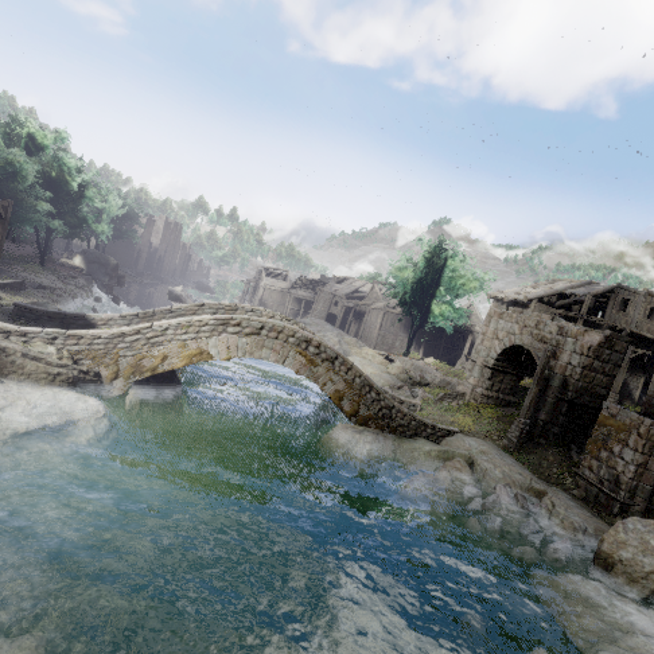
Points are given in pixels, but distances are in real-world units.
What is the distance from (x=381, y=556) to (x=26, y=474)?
967 centimetres

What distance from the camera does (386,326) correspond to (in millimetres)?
51335

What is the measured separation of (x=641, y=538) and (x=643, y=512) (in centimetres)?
442

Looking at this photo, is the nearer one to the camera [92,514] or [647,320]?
[92,514]

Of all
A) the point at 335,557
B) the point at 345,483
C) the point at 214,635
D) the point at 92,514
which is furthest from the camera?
the point at 345,483

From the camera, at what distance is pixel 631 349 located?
3031 cm

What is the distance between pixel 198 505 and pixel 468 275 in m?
36.2

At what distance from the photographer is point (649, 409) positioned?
17.5 m

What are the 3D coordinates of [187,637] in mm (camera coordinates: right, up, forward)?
(-2630, -5883, 8197)

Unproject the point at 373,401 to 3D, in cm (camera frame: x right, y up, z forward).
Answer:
(212, -340, 1947)

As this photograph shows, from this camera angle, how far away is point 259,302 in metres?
77.9

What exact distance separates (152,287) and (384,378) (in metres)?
56.8

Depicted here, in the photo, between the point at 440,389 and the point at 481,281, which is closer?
the point at 440,389

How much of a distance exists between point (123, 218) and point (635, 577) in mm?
67212

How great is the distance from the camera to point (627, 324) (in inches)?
1215

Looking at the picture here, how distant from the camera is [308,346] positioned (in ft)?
59.3

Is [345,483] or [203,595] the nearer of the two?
[203,595]

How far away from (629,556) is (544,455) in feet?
26.6

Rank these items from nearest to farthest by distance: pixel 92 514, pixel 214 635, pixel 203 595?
1. pixel 214 635
2. pixel 203 595
3. pixel 92 514

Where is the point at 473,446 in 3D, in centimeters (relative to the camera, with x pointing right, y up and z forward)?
(677, -553, 1987)

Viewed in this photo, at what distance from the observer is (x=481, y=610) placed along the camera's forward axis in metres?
10.1

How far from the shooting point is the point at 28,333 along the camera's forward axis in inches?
591

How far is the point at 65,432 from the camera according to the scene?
12869 millimetres
